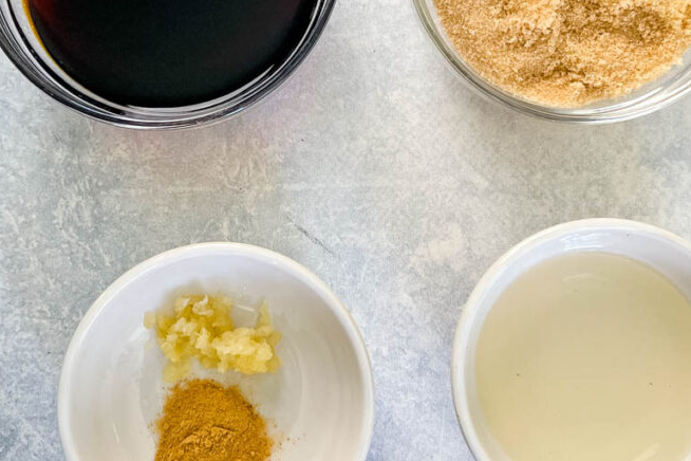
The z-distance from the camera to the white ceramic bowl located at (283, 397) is 32 cm.
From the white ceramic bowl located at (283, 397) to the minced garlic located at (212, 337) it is 3 cm.
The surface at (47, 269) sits 32 cm from the camera.
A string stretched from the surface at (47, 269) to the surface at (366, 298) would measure 9 cm.
